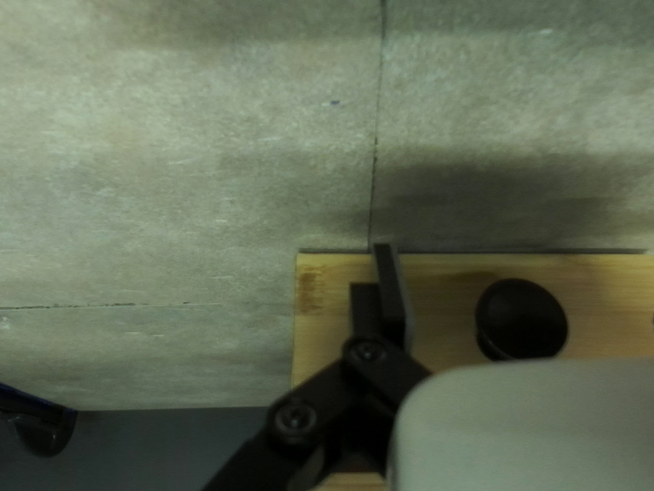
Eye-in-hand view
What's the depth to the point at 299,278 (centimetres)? About 19.7 cm.
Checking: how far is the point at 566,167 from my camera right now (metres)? Its depth is about 0.158 m.
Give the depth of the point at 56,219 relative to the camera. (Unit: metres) 0.184 m, roughly.
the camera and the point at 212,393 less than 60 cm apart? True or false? true
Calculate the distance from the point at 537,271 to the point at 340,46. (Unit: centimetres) That's roughly 13.1 cm.
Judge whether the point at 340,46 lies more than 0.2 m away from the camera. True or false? false
